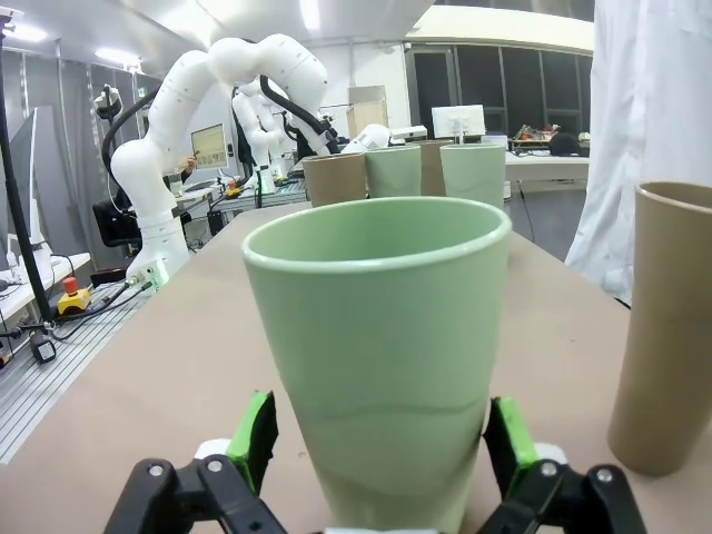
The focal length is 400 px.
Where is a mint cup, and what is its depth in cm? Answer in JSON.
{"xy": [376, 292], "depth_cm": 9.8}
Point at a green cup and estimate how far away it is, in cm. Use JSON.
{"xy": [473, 167], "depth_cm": 46.7}
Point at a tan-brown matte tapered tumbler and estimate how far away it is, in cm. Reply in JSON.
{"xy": [663, 399], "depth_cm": 16.0}
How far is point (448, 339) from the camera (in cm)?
10.7
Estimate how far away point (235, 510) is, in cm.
7.4
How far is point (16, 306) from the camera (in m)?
0.739
